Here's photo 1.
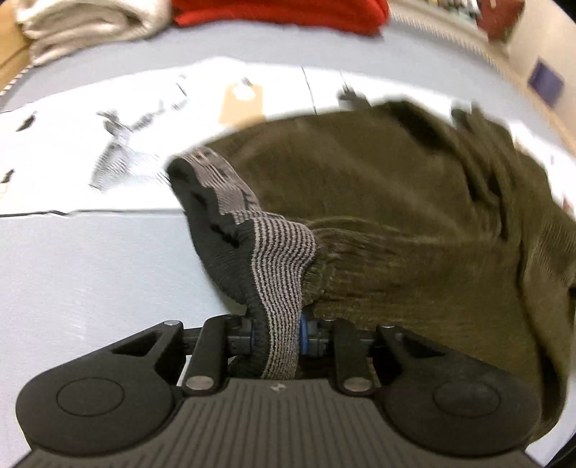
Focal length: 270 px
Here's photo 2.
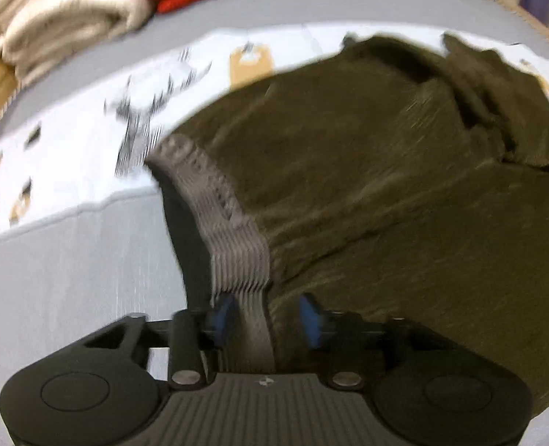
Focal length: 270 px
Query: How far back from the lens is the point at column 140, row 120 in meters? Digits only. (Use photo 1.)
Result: 0.315
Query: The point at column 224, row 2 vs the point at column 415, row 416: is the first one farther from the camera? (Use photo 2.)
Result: yes
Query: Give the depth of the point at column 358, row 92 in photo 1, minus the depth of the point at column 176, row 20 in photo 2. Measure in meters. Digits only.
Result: -0.129
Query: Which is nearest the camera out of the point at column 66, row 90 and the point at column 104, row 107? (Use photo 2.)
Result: point at column 104, row 107
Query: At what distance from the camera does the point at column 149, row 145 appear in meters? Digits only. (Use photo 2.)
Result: 0.297
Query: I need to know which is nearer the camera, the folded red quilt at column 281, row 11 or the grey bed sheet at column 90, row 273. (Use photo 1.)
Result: grey bed sheet
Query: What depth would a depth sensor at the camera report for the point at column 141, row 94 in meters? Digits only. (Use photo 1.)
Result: 0.349
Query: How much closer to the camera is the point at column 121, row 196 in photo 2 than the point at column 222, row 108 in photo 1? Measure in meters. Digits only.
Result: 0.066
